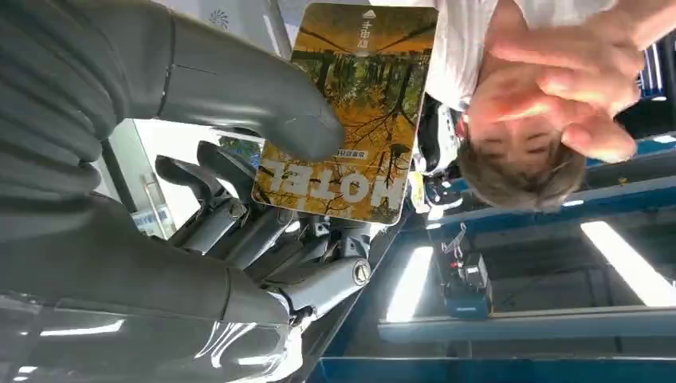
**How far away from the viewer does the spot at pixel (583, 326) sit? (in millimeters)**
2007

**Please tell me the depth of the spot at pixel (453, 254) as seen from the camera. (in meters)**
2.178

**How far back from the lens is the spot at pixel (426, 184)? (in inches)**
82.1

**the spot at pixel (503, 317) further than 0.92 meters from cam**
yes

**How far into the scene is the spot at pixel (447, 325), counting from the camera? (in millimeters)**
2341

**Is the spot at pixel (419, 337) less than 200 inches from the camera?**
yes

